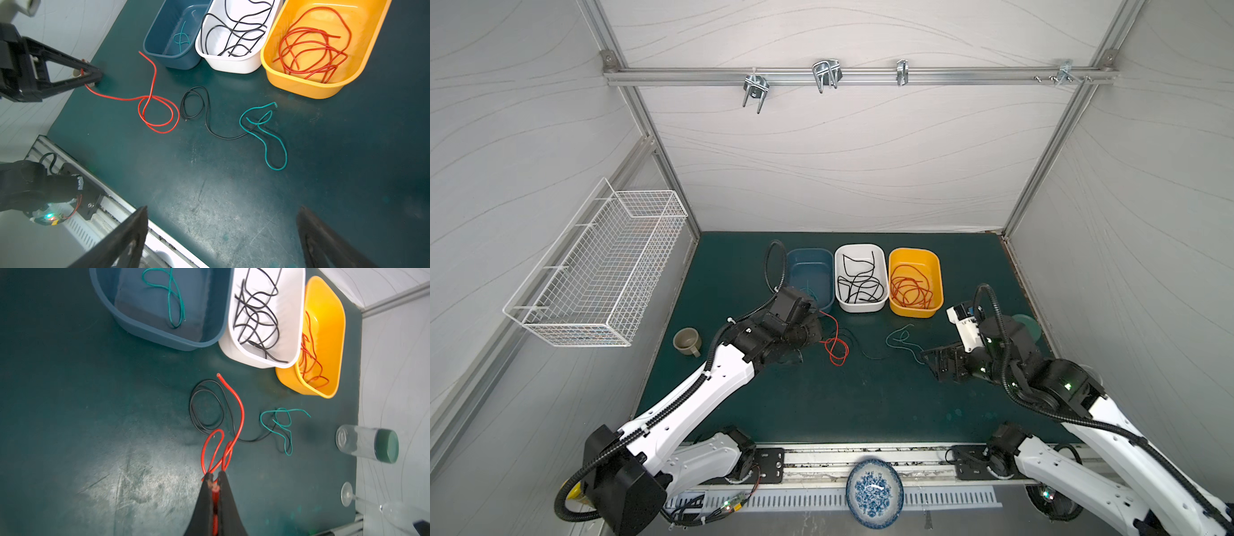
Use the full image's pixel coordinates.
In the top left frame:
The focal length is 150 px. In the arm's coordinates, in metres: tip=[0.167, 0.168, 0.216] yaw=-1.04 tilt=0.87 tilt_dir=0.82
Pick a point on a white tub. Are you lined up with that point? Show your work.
White tub: pixel (232, 64)
Going straight down, the gripper lands at: (256, 198)
Gap right in the image ≈ -0.026 m
Gap up in the image ≈ 0.250 m
Image right, in the arm's axes = (cos(yaw), sin(yaw)) = (cos(-1.04), sin(-1.04)) = (0.506, -0.862)
Image up, in the arm's axes = (-sin(yaw), cos(yaw)) = (0.862, 0.506)
Move = gap right * image right + gap up * image up = -0.026 * (0.506, -0.862) + 0.250 * (0.862, 0.506) = (0.202, 0.149) m
New position = tip + move = (0.167, 0.168) + (0.202, 0.149) = (0.369, 0.317) m
Length of the move = sqrt(0.202^2 + 0.149^2) = 0.251 m
Lined up (within 0.02 m)? 0.251 >= 0.02, so no
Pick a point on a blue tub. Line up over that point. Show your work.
Blue tub: pixel (172, 61)
Going straight down, the gripper lands at: (256, 198)
Gap right in the image ≈ -0.180 m
Gap up in the image ≈ 0.298 m
Image right, in the arm's axes = (cos(yaw), sin(yaw)) = (cos(-1.04), sin(-1.04)) = (0.506, -0.862)
Image up, in the arm's axes = (-sin(yaw), cos(yaw)) = (0.862, 0.506)
Move = gap right * image right + gap up * image up = -0.180 * (0.506, -0.862) + 0.298 * (0.862, 0.506) = (0.166, 0.306) m
New position = tip + move = (0.167, 0.168) + (0.166, 0.306) = (0.333, 0.474) m
Length of the move = sqrt(0.166^2 + 0.306^2) = 0.348 m
Lined up before moving (within 0.02 m)? 0.348 >= 0.02, so no
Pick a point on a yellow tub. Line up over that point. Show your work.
Yellow tub: pixel (302, 88)
Going straight down, the gripper lands at: (256, 198)
Gap right in the image ≈ 0.099 m
Gap up in the image ≈ 0.172 m
Image right, in the arm's axes = (cos(yaw), sin(yaw)) = (cos(-1.04), sin(-1.04)) = (0.506, -0.862)
Image up, in the arm's axes = (-sin(yaw), cos(yaw)) = (0.862, 0.506)
Move = gap right * image right + gap up * image up = 0.099 * (0.506, -0.862) + 0.172 * (0.862, 0.506) = (0.198, 0.002) m
New position = tip + move = (0.167, 0.168) + (0.198, 0.002) = (0.365, 0.170) m
Length of the move = sqrt(0.198^2 + 0.002^2) = 0.198 m
Lined up before moving (within 0.02 m)? 0.198 >= 0.02, so no
